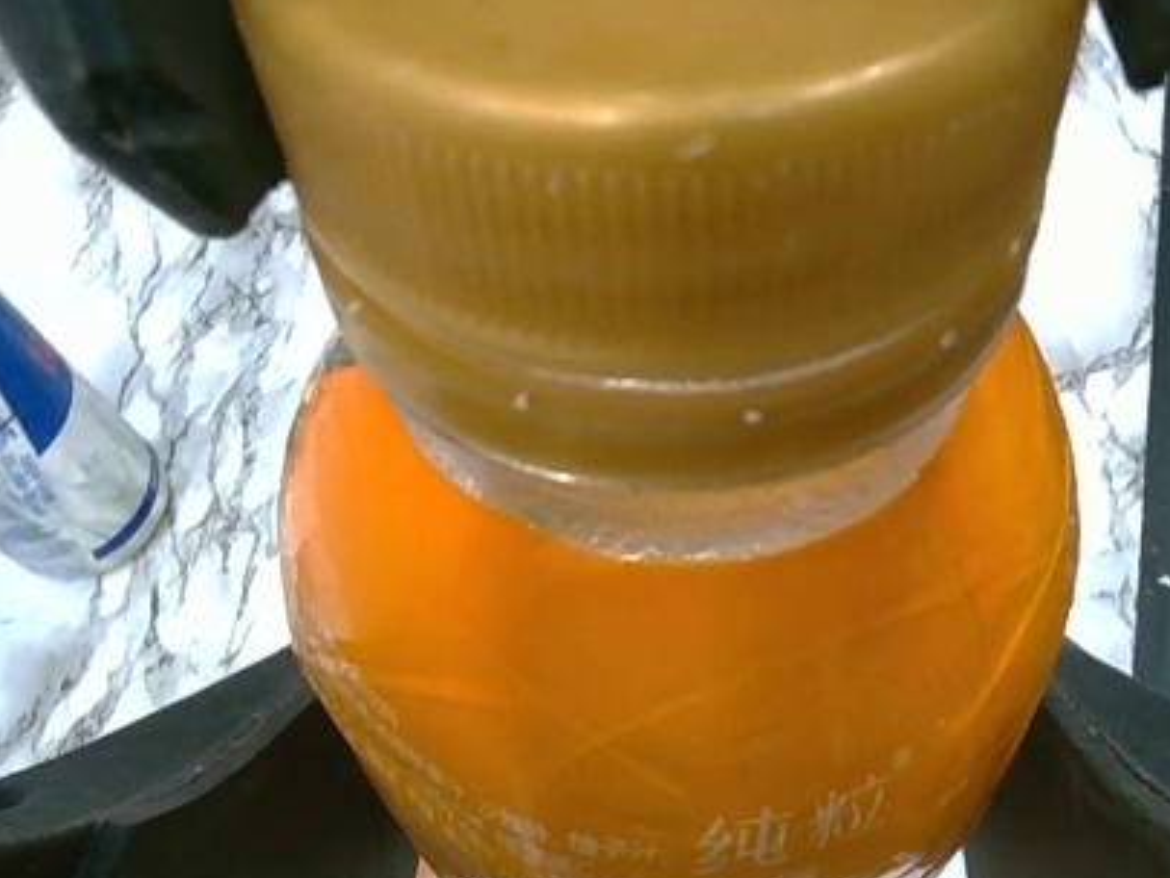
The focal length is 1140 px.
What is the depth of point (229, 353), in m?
0.392
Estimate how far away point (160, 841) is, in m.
0.073
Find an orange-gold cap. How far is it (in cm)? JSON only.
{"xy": [663, 53], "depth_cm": 4.2}
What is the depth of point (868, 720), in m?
0.072
